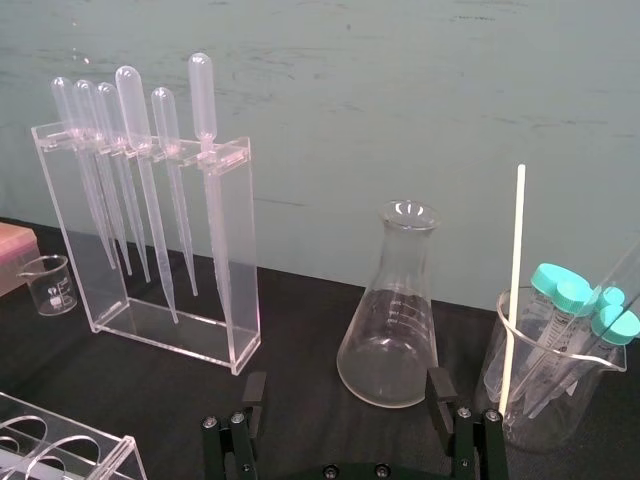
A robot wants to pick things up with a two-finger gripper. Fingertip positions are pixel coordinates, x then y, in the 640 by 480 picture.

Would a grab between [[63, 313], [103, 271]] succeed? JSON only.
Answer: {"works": false, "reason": "slips"}

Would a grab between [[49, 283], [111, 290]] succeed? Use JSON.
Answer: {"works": false, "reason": "finger_hits_object"}

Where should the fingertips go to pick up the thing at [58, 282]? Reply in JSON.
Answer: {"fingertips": [[16, 301], [87, 280]]}

